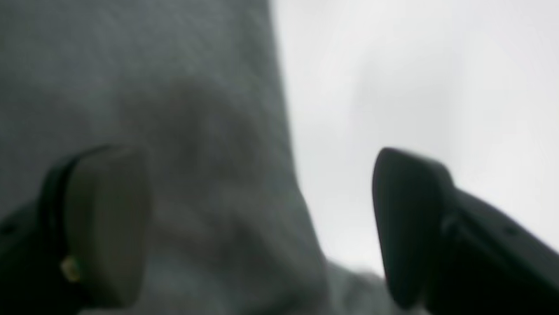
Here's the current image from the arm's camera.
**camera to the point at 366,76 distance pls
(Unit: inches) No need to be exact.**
~8 inches

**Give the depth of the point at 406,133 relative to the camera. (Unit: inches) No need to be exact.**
~8 inches

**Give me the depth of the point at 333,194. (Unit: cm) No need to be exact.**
~19 centimeters

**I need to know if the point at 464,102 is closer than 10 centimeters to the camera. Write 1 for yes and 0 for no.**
0

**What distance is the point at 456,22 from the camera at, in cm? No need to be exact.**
~21 centimeters

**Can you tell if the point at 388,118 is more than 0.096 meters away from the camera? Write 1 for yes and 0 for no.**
1

